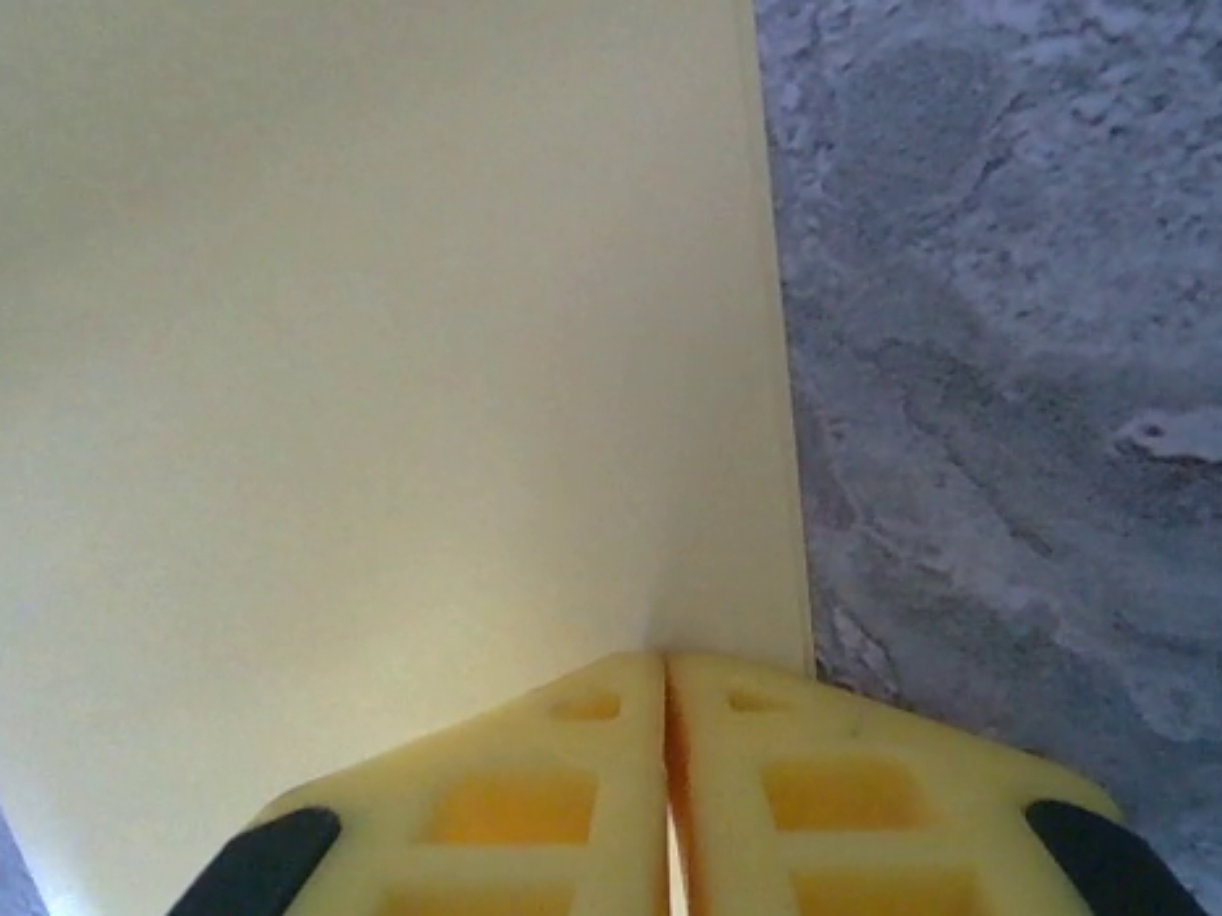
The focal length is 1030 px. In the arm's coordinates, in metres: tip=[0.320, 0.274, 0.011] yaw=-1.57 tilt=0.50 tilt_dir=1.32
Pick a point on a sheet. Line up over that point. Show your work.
Sheet: pixel (307, 205)
Spot straight below the gripper: (687, 697)
Error right in the picture ≈ -0.034 m
Error up in the picture ≈ 0.044 m
Picture right, in the arm's axes = (cos(yaw), sin(yaw)) = (cos(-1.57), sin(-1.57)) = (0.001, -1.000)
Picture up, in the arm's axes = (-sin(yaw), cos(yaw)) = (1.000, 0.001)
Move = error right × picture right + error up × picture up = -0.034 × (0.001, -1.000) + 0.044 × (1.000, 0.001) = (0.044, 0.034) m
Target = tip + move = (0.320, 0.274) + (0.044, 0.034) = (0.364, 0.308) m
Length of the move = √(0.044² + 0.034²) = 0.056 m
Lined up before moving (within 0.02 m)? 0.056 ≥ 0.02, so no
